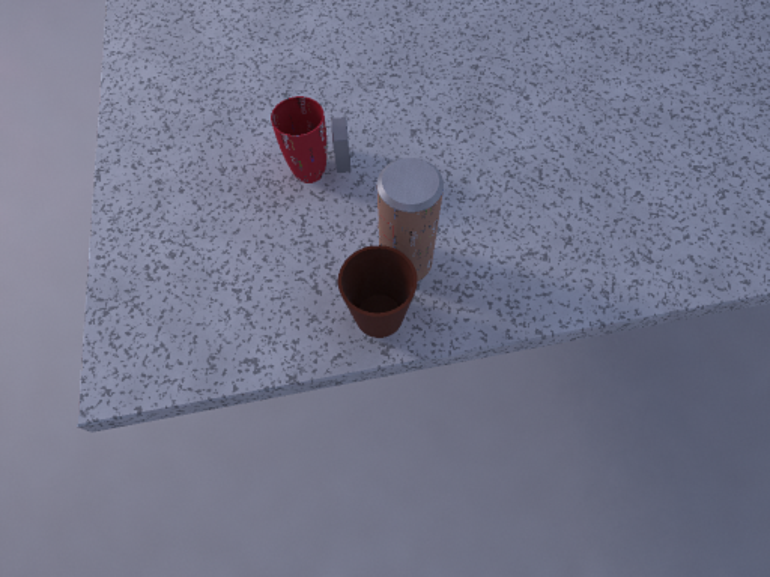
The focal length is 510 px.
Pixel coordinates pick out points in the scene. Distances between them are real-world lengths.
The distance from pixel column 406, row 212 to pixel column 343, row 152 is 18.1 cm.
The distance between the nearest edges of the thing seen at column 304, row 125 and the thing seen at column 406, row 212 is 10.6 cm.
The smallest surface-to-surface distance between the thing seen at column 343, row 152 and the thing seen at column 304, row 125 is 0.6 cm.
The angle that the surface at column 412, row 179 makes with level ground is 0°.
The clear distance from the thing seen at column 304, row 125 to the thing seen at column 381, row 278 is 13.4 cm.
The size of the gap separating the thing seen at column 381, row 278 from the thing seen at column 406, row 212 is 0.4 cm.
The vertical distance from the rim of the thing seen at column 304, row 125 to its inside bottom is 8.1 cm.
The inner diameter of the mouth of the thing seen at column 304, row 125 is 4.9 cm.
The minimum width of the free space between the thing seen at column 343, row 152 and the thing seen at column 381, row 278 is 14.6 cm.
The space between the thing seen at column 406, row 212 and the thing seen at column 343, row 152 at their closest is 10.3 cm.
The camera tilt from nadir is 26°.
